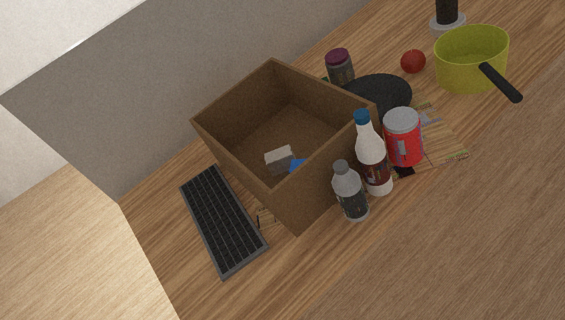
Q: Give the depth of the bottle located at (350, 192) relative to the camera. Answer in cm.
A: ~72.9 centimeters
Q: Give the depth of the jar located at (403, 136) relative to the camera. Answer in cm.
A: ~77.8 centimeters
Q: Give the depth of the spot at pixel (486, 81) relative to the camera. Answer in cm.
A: ~90.2 centimeters
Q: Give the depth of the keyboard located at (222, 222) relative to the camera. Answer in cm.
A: ~92.2 centimeters
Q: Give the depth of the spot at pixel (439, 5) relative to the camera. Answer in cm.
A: ~106.4 centimeters
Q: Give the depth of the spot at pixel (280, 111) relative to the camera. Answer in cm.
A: ~115.3 centimeters
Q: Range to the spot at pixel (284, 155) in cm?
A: ~94.0 centimeters
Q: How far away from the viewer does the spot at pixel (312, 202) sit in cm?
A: ~80.6 centimeters
